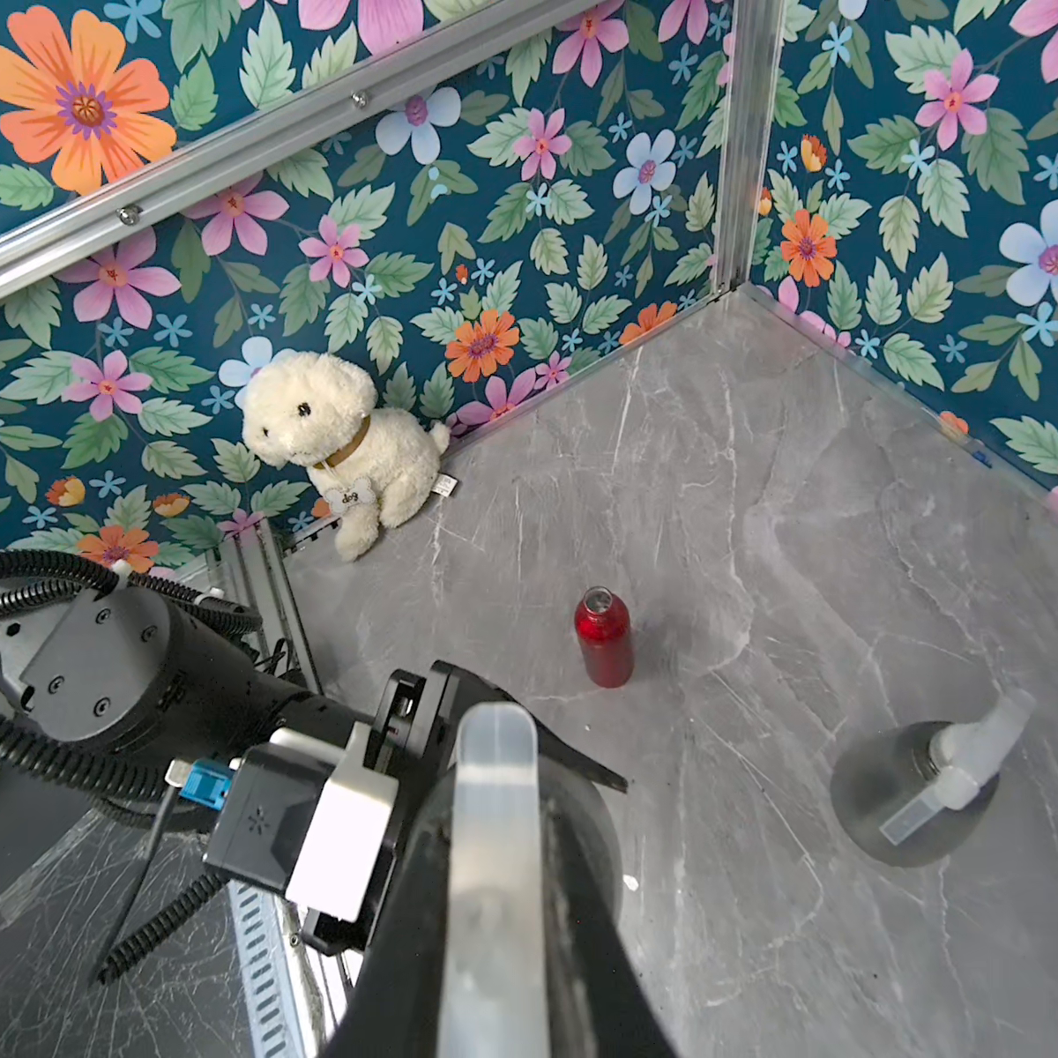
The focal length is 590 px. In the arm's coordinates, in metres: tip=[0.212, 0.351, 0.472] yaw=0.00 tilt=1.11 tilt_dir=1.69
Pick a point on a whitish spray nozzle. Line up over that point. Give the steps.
Whitish spray nozzle: at (493, 825)
Spot straight below the gripper: (481, 855)
Error right in the picture ≈ 0.007 m
Error up in the picture ≈ 0.000 m
Picture right, in the arm's axes = (cos(yaw), sin(yaw)) = (cos(0.00), sin(0.00)) = (1.000, 0.000)
Picture up, in the arm's axes = (-sin(yaw), cos(yaw)) = (0.000, 1.000)
Move = error right * picture right + error up * picture up = 0.007 * (1.000, 0.000) + 0.000 * (0.000, 1.000) = (0.007, 0.000) m
Target = tip + move = (0.212, 0.351) + (0.007, 0.000) = (0.219, 0.351) m
Distance to move = sqrt(0.007^2 + 0.000^2) = 0.007 m
Lined up before moving (within 0.02 m)? 0.007 < 0.02, so yes
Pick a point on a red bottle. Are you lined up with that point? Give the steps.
Red bottle: at (601, 636)
Spot straight below the gripper: (481, 855)
Error right in the picture ≈ 0.020 m
Error up in the picture ≈ 0.205 m
Picture right, in the arm's axes = (cos(yaw), sin(yaw)) = (cos(0.00), sin(0.00)) = (1.000, 0.000)
Picture up, in the arm's axes = (-sin(yaw), cos(yaw)) = (0.000, 1.000)
Move = error right * picture right + error up * picture up = 0.020 * (1.000, 0.000) + 0.205 * (0.000, 1.000) = (0.020, 0.205) m
Target = tip + move = (0.212, 0.351) + (0.020, 0.205) = (0.232, 0.556) m
Distance to move = sqrt(0.020^2 + 0.205^2) = 0.206 m
Lined up (within 0.02 m)? 0.206 >= 0.02, so no
